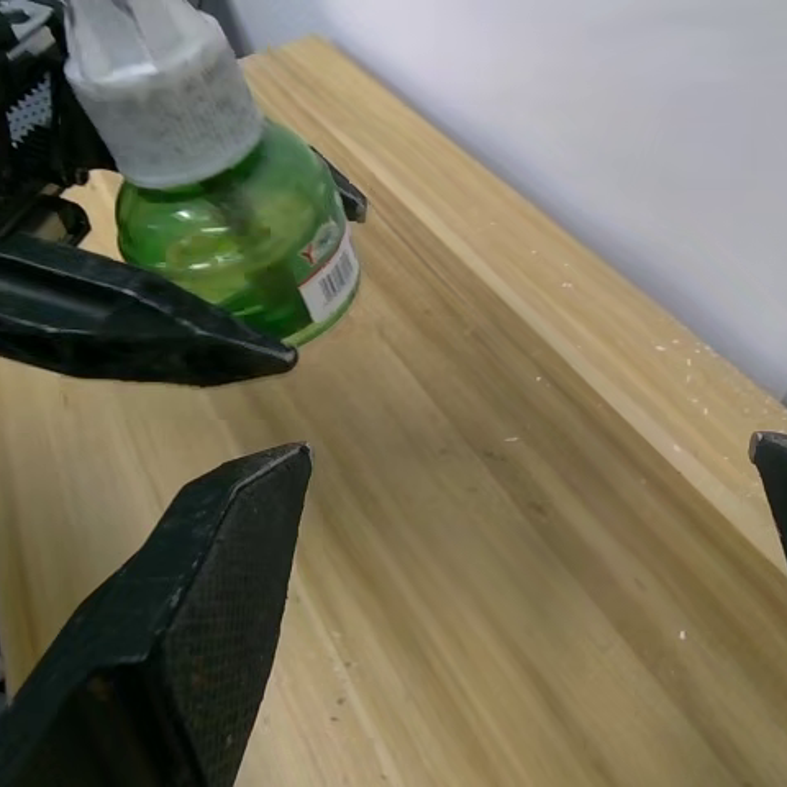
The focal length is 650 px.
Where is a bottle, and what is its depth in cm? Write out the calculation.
Pixel: (230, 212)
Opposite edges: (120, 192), (297, 137)
Apparent span = sqrt((297 - 120)^2 + (192 - 137)^2) = 185 px
Real span: about 3.6 cm
Depth = focal length * real span / apparent span = 650 * 3.6 / 185 = 12.6 cm
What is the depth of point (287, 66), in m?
0.490
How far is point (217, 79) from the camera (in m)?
0.111
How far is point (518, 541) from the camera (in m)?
0.227
